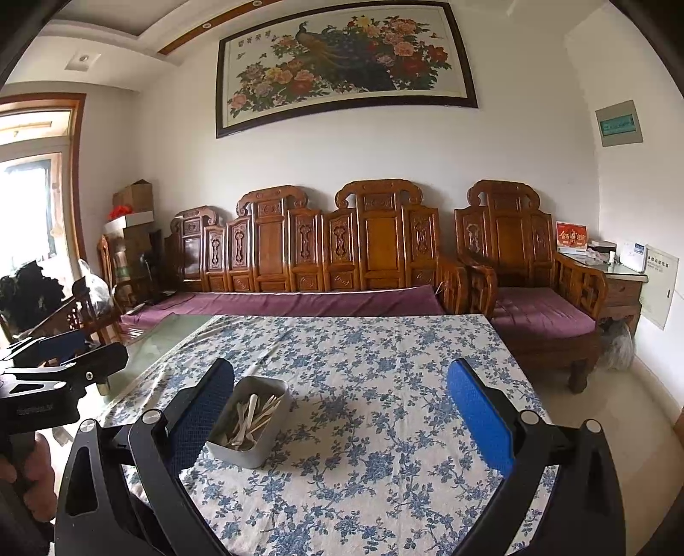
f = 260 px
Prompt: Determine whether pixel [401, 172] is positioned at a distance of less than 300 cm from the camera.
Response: yes

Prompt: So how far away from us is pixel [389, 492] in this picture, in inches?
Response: 12.2 in

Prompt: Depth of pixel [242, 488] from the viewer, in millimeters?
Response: 321 mm

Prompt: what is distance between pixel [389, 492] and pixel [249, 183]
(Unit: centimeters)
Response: 183.9 cm

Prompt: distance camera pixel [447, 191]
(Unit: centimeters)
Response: 143.0 cm

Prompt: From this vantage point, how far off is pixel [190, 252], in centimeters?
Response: 181.9 cm

